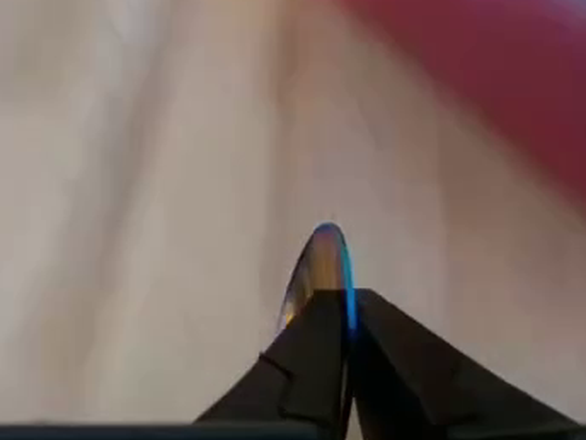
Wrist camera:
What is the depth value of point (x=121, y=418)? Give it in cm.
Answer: It's about 13.5 cm away.
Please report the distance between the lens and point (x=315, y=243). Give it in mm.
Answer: Depth: 150 mm.
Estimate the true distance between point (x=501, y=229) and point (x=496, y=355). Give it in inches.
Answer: I'd say 1.3 in.
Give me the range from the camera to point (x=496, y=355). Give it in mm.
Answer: The camera is 127 mm from point (x=496, y=355).
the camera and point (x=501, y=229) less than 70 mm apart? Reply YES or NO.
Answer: NO
